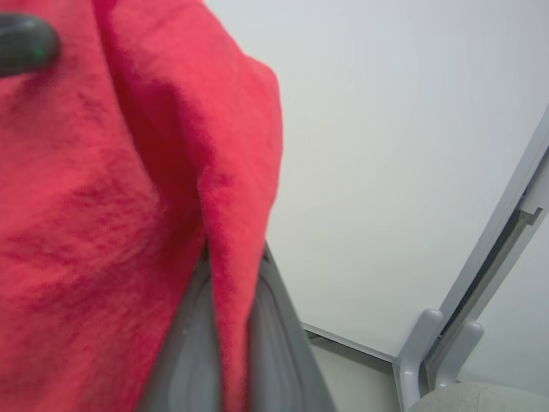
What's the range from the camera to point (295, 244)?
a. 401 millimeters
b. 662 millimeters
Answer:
b
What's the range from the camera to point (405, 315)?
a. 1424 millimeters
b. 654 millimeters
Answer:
b
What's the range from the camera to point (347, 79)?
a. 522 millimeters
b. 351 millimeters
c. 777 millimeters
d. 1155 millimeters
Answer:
a
